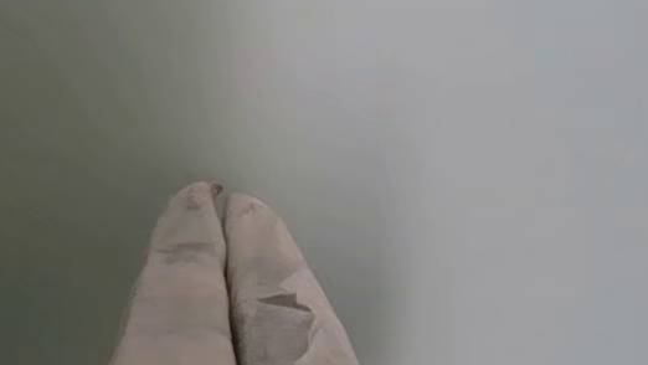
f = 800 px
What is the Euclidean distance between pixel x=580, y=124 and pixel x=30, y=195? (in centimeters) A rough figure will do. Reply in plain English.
Roughly 12 cm.
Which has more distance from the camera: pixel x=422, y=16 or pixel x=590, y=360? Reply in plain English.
Pixel x=590, y=360.
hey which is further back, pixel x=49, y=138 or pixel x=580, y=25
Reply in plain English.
I'd go with pixel x=580, y=25.
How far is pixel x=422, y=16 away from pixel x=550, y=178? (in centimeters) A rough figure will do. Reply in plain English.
Straight line: 5 cm.
